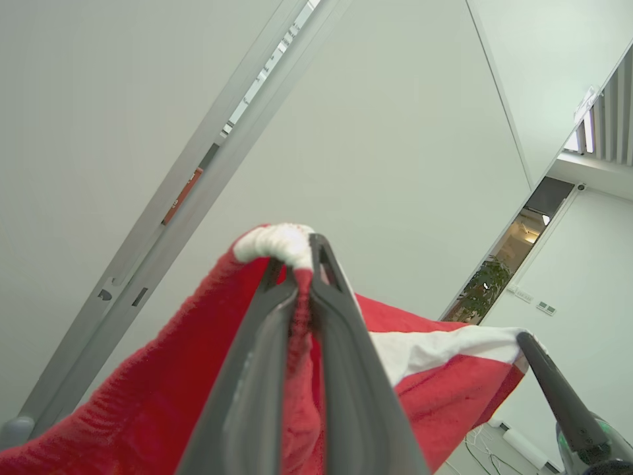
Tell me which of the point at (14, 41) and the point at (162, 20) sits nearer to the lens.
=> point at (14, 41)
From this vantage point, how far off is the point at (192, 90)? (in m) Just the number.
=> 0.391
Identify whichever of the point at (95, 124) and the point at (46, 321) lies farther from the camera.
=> point at (46, 321)
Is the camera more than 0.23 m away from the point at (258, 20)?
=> yes
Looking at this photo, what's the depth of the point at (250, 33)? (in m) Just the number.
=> 0.398
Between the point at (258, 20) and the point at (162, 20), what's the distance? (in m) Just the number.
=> 0.120
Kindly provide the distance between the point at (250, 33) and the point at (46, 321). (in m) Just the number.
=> 0.479
